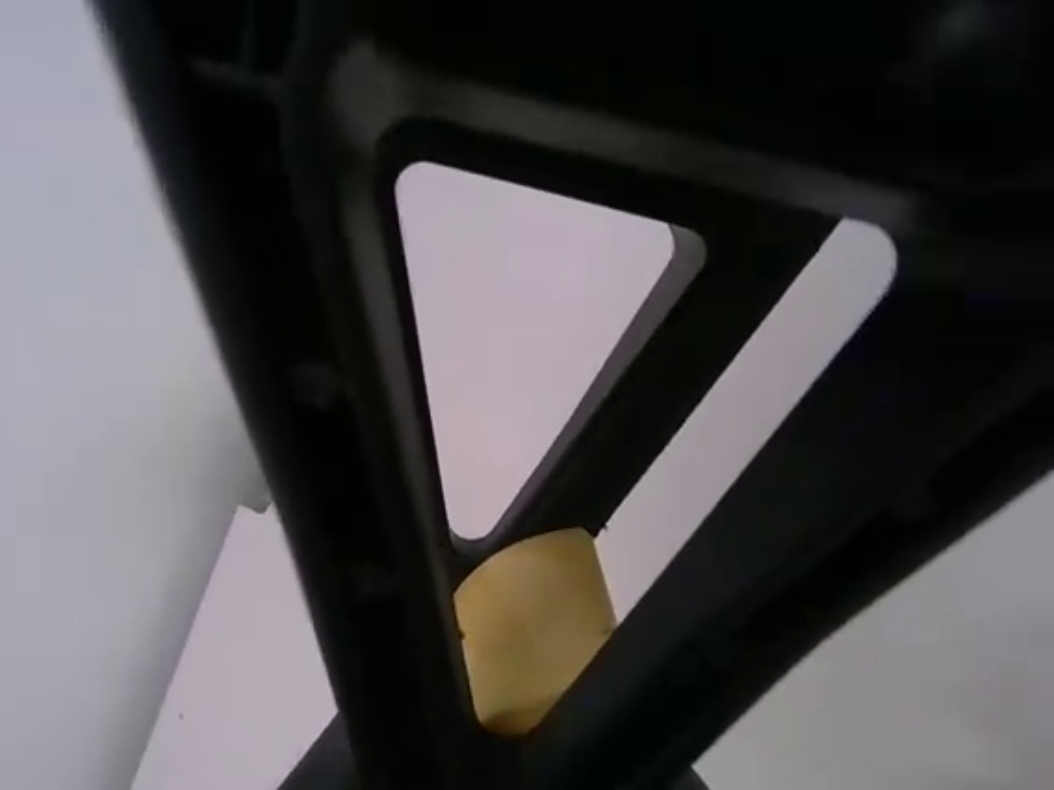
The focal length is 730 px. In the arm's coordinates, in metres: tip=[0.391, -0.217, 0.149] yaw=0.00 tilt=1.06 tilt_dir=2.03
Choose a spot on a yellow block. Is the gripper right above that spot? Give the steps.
Yellow block: pixel (533, 631)
Spot straight below the gripper: (838, 757)
Gap right in the picture ≈ 0.019 m (measured in the arm's xy plane; from this camera angle, the point appears left of the landing spot)
Gap up in the picture ≈ 0.006 m
Picture right, in the arm's axes = (cos(yaw), sin(yaw)) = (cos(0.00), sin(0.00)) = (1.000, 0.000)
Picture up, in the arm's axes = (-sin(yaw), cos(yaw)) = (0.000, 1.000)
Move = gap right × picture right + gap up × picture up = 0.019 × (1.000, 0.000) + 0.006 × (0.000, 1.000) = (0.019, 0.006) m
Goal = tip + move = (0.391, -0.217) + (0.019, 0.006) = (0.410, -0.211) m
Length of the move = √(0.019² + 0.006²) = 0.01992 m
Lined up (within 0.02 m)? 0.01992 < 0.02, so yes
